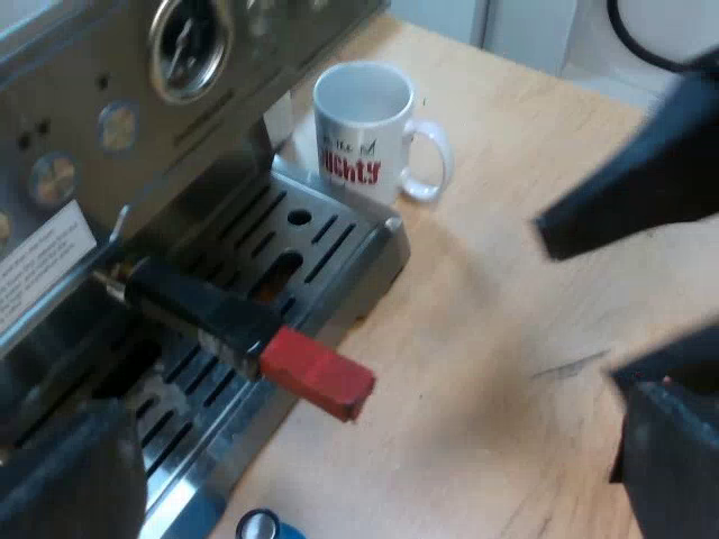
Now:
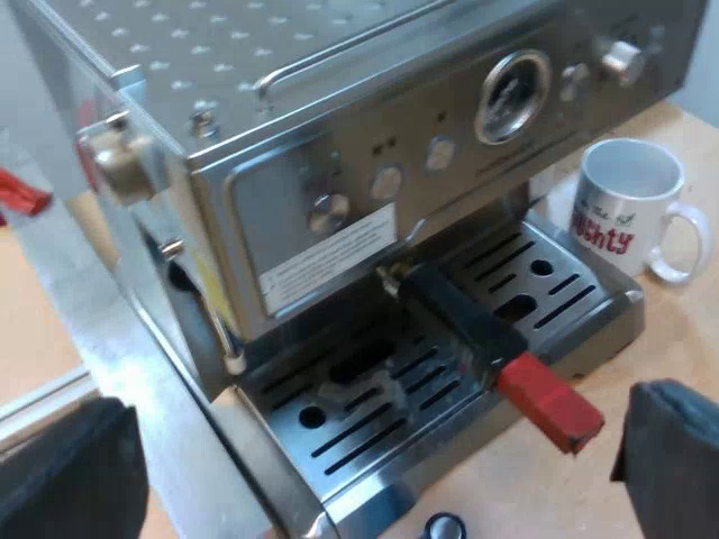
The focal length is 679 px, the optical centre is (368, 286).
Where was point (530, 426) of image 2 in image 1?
hidden
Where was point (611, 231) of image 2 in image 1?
[359, 163]
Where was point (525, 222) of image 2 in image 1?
[273, 172]
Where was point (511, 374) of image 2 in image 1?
[272, 357]
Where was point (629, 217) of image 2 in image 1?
[371, 144]
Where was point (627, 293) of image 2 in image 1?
[386, 223]
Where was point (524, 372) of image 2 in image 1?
[284, 350]
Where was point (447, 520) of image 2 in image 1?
[260, 516]
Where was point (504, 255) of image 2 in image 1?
[260, 212]
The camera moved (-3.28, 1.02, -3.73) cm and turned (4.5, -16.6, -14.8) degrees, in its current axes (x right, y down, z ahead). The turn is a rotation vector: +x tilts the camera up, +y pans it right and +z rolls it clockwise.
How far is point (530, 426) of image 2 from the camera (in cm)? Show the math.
Match in image 1: hidden, so can't triangulate
Depth: about 51.2 cm
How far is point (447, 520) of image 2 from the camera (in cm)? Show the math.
Match in image 1: (260, 516)
Lens distortion: small
Without the rotation = (260, 516) rotated by (-4.5, 16.6, 14.8) degrees = (393, 562)
Parallax in x = 393 - 447 = -54 px
Pixels from centre = 393 - 368 = 25 px
Depth = (focal length * move right - pixels from centre * move ahead) / parallax = (679 * (-3.28) - 25 * (-3.73)) / (-54) = (-2227.12 - (-93.25)) / (-54) = -2133.87 / (-54) = 39.5 cm
